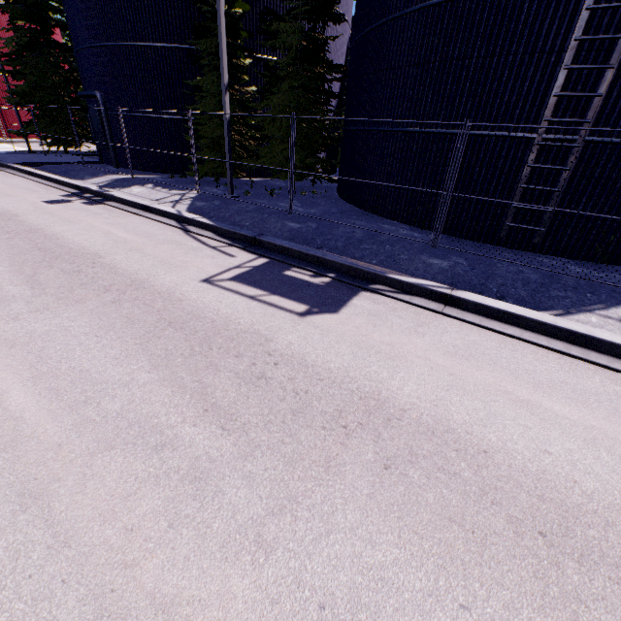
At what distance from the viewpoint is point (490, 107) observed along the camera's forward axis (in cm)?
845

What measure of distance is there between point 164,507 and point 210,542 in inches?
19.5

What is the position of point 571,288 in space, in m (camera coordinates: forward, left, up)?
(7.00, -5.88, 0.49)

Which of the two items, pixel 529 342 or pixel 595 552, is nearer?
pixel 595 552

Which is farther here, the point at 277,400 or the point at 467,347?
the point at 467,347

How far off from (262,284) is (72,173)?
737 inches

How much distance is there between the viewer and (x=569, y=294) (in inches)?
268

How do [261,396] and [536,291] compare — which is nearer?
[261,396]

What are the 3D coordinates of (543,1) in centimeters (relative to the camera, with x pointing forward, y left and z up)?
(719, -540, 716)

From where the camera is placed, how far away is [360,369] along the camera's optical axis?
4.21 m

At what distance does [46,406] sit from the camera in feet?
10.9

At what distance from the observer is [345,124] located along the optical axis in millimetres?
14320

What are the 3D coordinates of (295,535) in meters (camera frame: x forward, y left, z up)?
(2.42, 0.12, -1.75)

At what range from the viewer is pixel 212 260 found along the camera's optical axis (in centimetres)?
730

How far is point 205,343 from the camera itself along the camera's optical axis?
447cm

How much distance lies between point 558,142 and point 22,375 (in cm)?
1179

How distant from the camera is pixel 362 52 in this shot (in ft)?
39.0

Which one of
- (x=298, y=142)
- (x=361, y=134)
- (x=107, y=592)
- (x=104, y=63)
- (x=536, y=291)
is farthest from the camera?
(x=104, y=63)

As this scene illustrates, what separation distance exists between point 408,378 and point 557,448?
165 cm

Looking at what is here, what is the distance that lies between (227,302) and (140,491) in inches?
134

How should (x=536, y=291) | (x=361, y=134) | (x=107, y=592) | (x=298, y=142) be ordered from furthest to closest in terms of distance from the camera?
1. (x=298, y=142)
2. (x=361, y=134)
3. (x=536, y=291)
4. (x=107, y=592)

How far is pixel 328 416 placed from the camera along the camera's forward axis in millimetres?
3457

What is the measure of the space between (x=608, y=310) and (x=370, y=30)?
11.8 metres
